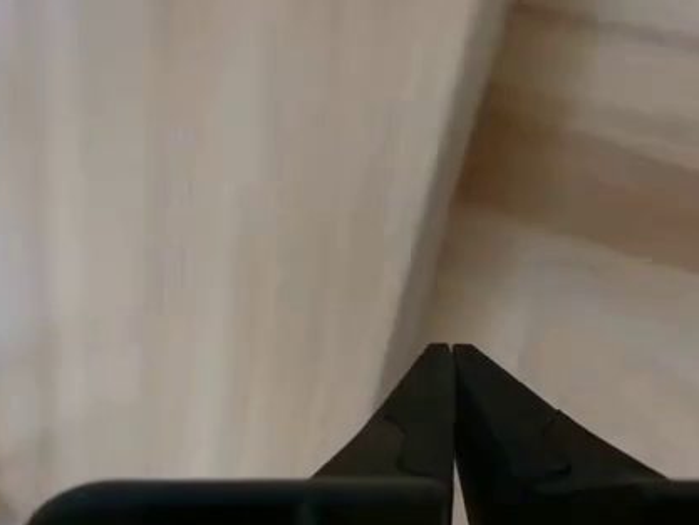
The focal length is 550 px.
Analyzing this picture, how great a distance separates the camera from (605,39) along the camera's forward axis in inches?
4.54

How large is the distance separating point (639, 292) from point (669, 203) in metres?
0.022

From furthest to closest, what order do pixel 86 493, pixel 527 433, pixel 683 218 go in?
pixel 683 218, pixel 527 433, pixel 86 493

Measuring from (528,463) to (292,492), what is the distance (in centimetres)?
3.5

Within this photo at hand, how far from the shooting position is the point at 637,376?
12.7 cm

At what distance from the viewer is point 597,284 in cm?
12.8

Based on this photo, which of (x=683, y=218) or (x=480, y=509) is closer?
(x=480, y=509)

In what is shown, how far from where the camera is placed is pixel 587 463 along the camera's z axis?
0.058 meters

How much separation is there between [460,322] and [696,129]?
77mm

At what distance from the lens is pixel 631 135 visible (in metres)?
0.117

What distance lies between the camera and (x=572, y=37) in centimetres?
11.9

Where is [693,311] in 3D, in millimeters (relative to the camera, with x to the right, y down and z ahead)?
(80, 11, 116)

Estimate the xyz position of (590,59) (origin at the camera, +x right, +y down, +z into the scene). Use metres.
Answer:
(0.055, -0.046, 0.118)

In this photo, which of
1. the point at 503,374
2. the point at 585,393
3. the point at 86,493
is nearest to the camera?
the point at 86,493

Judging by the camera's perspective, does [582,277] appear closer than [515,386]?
No

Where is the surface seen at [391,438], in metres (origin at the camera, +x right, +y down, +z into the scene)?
(0.005, 0.022, 0.066)

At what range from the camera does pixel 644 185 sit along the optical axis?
0.117 metres

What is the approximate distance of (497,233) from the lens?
0.141m

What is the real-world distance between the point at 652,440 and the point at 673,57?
0.300ft

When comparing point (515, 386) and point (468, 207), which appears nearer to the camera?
point (515, 386)

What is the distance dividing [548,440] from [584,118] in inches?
3.37

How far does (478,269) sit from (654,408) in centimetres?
5.7

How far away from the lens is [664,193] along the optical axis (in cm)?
11.5
